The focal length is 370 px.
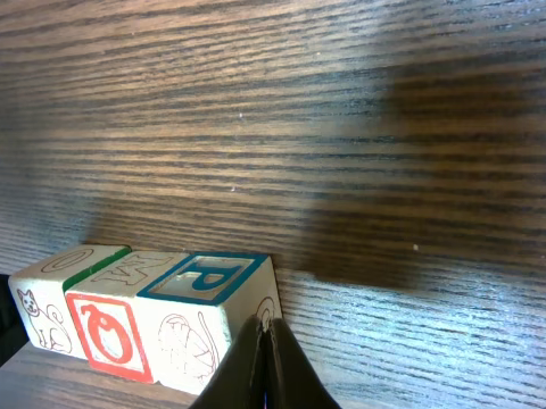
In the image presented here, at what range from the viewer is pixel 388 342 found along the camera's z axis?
0.107 m

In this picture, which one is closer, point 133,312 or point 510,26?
point 510,26

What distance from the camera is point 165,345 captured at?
4.10 inches

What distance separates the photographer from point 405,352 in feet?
0.349

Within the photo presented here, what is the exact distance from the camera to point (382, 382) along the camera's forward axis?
0.369 feet

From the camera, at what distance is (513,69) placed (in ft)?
0.247

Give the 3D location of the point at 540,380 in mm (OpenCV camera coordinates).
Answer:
(67, 44, 93)

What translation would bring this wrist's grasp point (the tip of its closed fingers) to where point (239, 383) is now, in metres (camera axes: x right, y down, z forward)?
(-0.003, -0.005, -0.034)

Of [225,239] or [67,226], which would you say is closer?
[225,239]

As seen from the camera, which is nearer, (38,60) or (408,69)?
(408,69)

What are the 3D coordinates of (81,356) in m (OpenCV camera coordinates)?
(-0.066, 0.052, 0.124)

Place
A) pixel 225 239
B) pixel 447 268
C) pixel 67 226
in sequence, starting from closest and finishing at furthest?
pixel 447 268, pixel 225 239, pixel 67 226

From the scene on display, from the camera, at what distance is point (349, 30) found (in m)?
0.085

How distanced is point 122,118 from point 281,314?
0.272ft

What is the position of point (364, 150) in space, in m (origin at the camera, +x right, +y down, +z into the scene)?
(0.023, -0.013, 0.092)

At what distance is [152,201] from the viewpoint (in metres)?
0.127

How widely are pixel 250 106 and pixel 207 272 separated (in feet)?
0.165

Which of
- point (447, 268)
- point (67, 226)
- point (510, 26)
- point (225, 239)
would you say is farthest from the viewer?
point (67, 226)

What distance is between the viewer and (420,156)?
8.8 cm

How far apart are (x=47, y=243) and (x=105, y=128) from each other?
7.2 centimetres

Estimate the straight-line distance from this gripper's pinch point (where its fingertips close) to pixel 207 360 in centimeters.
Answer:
1.8

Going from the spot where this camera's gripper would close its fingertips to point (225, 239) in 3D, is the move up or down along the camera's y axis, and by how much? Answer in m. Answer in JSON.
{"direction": "up", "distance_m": 0.023}

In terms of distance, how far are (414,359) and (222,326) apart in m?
0.056

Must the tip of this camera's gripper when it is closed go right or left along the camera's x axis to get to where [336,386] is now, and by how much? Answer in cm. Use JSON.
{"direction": "right", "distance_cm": 2.3}

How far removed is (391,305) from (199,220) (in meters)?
0.064

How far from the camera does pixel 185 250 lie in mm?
128

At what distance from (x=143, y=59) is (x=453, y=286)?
0.354 feet
